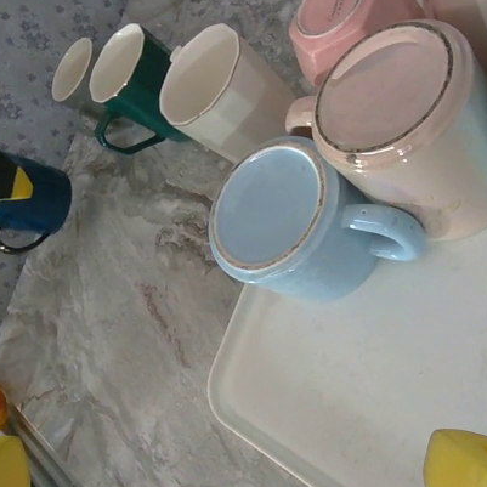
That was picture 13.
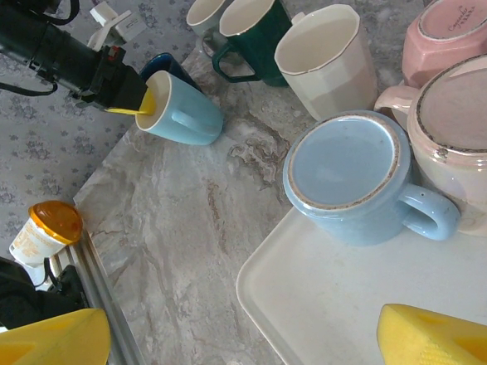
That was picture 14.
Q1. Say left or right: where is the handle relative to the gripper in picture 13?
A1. right

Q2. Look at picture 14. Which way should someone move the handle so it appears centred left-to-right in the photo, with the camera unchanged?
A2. left

